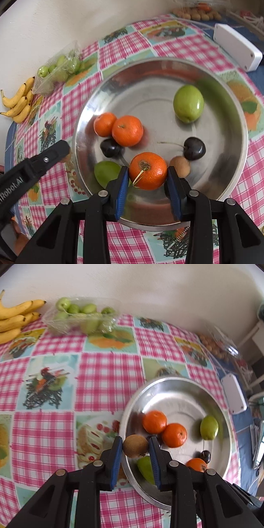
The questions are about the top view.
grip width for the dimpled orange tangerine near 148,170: 3.4 centimetres.
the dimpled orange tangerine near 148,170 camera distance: 10.7 centimetres.
